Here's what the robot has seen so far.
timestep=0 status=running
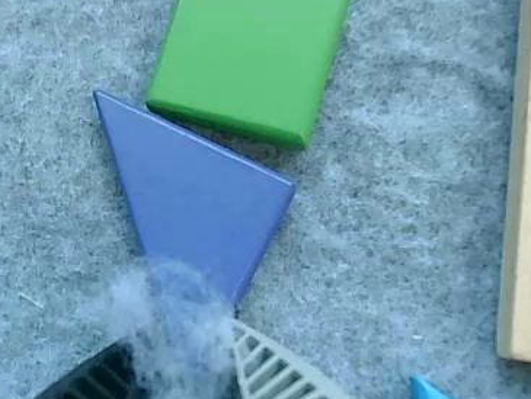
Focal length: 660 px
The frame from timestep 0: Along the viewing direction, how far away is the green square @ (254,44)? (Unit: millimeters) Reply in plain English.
About 135 mm from the camera.
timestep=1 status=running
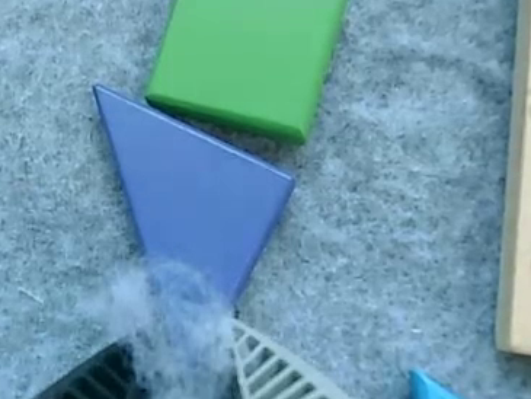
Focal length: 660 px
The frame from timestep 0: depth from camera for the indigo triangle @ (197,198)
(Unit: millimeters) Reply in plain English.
Looks like 130 mm.
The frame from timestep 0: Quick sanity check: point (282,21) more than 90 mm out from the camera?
Yes.
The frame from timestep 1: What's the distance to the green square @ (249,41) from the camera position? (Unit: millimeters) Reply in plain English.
Roughly 136 mm from the viewpoint.
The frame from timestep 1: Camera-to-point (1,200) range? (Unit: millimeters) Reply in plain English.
Somewhere near 138 mm.
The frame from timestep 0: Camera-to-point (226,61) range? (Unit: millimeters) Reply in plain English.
Roughly 135 mm.
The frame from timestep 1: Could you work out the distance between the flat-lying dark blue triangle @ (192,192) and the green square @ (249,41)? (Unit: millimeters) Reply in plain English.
About 33 mm.
